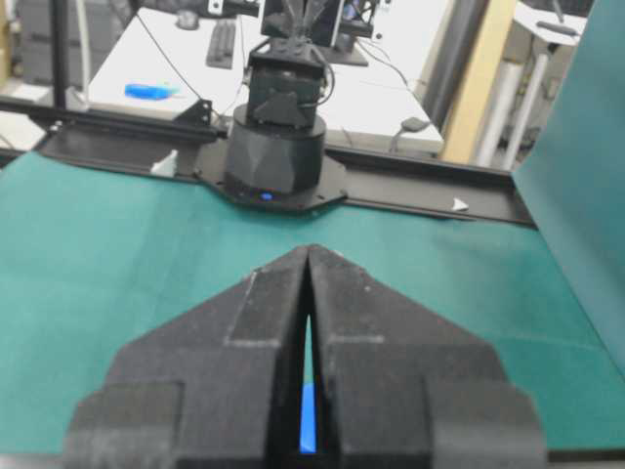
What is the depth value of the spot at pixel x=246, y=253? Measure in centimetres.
69.6 cm

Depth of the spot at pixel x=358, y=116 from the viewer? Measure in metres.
1.220 m

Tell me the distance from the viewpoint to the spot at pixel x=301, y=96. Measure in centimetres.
71.7 cm

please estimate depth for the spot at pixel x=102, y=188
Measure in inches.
30.5 in

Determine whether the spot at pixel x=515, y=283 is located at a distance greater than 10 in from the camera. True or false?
true

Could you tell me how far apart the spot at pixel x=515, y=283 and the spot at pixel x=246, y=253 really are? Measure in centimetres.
31.0 cm

